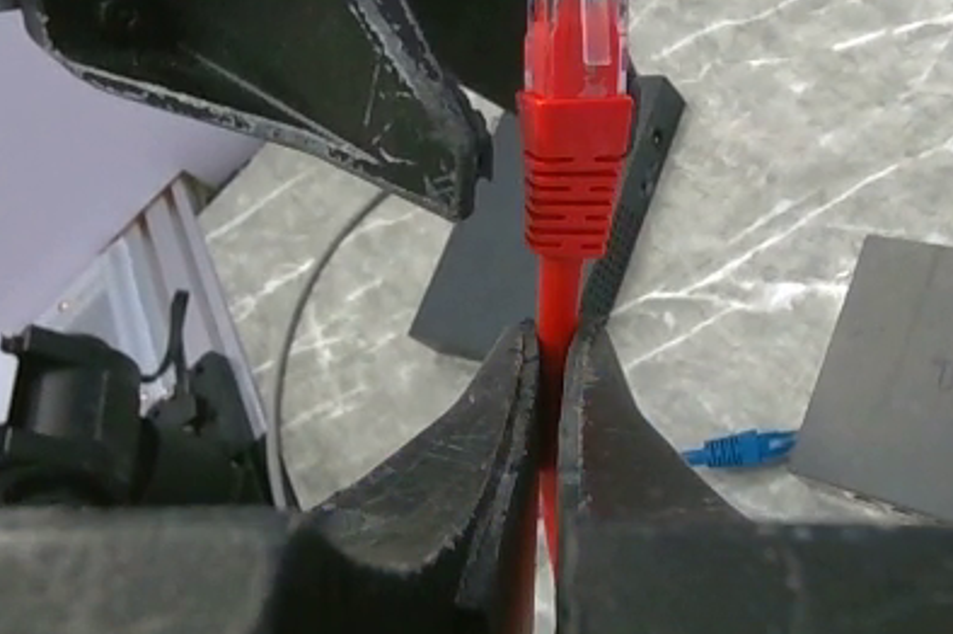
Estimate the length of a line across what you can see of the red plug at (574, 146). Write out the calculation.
Real size ≈ 1.4 cm
Endpoints: (521, 146), (630, 146)
Size in the image = 630 − 521 = 109 px
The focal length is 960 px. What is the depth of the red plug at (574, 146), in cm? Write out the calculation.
Depth = focal length × real size ÷ size in the image = 960 × 1.4 ÷ 109 = 12.3 cm
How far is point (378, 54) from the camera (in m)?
0.12
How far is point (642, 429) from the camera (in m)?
0.10
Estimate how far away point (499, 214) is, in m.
0.50
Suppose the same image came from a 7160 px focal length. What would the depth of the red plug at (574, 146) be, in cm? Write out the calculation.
Depth = focal length × real size ÷ size in the image = 7160 × 1.4 ÷ 109 = 92.0 cm
